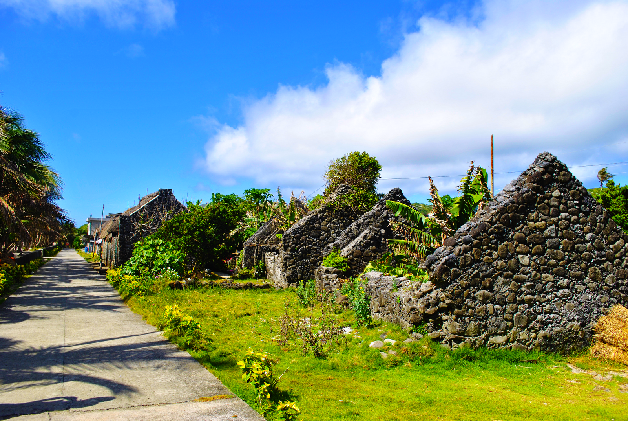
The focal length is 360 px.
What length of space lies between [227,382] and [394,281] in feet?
14.2

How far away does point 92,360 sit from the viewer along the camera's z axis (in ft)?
18.8

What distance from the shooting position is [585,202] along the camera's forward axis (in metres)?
6.78

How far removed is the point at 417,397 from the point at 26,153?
19408mm

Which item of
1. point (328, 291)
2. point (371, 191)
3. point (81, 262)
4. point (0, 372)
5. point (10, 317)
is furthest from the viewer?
point (81, 262)

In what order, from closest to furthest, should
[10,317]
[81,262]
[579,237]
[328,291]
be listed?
[579,237] → [10,317] → [328,291] → [81,262]

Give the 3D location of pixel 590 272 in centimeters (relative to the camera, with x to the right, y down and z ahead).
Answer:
(503, 112, 652)

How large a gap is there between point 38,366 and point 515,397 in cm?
696

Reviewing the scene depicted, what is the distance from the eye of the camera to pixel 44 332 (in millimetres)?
7449

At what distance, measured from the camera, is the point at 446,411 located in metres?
4.55

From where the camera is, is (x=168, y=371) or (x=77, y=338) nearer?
(x=168, y=371)

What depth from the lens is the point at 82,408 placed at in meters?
4.05

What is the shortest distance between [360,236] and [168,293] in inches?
260

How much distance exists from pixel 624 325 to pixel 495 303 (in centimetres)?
207

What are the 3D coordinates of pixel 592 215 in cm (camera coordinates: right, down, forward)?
(521, 9, 670)

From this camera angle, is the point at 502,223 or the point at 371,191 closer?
the point at 502,223

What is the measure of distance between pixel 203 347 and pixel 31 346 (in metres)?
3.05

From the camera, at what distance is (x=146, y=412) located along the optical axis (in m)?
3.98

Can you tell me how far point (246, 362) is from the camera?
4.78 m

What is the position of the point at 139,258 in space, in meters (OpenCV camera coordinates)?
(-7.20, 1.98, 14.80)

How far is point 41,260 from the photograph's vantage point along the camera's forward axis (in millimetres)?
30078

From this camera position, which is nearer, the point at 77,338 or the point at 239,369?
the point at 239,369

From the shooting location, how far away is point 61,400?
4.25m
